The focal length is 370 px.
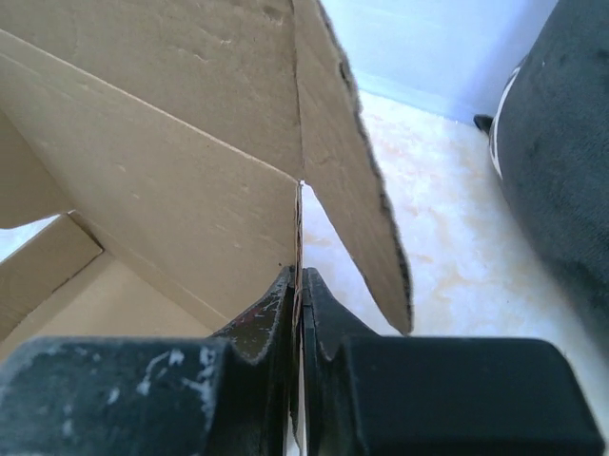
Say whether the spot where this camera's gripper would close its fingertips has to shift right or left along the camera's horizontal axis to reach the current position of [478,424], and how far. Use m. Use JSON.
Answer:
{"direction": "right", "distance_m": 0.018}

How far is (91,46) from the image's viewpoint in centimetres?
14.8

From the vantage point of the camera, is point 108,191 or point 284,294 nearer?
point 284,294

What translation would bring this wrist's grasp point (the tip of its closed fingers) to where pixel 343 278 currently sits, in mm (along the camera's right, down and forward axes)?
(41, 25, 205)

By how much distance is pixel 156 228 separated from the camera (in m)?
0.246

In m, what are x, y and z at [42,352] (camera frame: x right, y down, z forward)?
(-0.024, 0.011, 0.034)

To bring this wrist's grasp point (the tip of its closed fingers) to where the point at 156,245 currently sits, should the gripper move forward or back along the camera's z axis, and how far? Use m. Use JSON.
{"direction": "forward", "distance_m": 0.121}

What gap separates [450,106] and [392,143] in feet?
0.344

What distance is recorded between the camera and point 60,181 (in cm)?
30.2

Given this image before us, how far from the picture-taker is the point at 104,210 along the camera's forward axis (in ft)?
0.944

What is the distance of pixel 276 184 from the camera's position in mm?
139

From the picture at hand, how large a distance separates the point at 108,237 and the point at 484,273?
0.351 m

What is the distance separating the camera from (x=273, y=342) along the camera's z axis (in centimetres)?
7.6

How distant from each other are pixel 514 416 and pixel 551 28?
0.346 metres

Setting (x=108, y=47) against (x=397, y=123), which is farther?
(x=397, y=123)

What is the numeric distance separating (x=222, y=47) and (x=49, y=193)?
27.9 centimetres

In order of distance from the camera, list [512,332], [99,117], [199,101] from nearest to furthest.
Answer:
1. [199,101]
2. [99,117]
3. [512,332]

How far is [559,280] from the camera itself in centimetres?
29.4

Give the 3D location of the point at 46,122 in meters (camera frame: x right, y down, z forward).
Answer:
(-0.160, -0.068, 0.229)

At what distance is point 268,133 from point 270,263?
7.4 cm

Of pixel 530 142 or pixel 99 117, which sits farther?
pixel 530 142

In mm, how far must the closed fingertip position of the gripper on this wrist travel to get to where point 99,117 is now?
132

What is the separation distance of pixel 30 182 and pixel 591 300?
1.410ft

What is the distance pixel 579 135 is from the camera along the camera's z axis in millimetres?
238

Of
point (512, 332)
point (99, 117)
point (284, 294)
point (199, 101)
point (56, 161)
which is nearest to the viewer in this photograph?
point (284, 294)

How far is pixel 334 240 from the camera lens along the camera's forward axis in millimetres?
377

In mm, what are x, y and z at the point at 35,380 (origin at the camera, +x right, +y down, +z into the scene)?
(-23, 13, 32)
